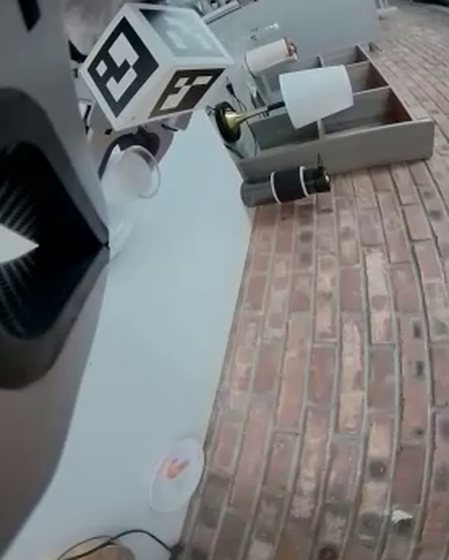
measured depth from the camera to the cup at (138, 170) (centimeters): 24
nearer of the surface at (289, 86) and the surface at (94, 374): surface at (94, 374)
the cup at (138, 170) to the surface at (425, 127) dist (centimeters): 74
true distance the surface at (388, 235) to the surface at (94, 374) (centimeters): 66
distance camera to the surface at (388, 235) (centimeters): 53
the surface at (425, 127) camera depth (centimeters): 47
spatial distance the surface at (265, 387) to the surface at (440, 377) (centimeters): 34
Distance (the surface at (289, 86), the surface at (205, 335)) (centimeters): 65
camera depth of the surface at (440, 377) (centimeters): 35
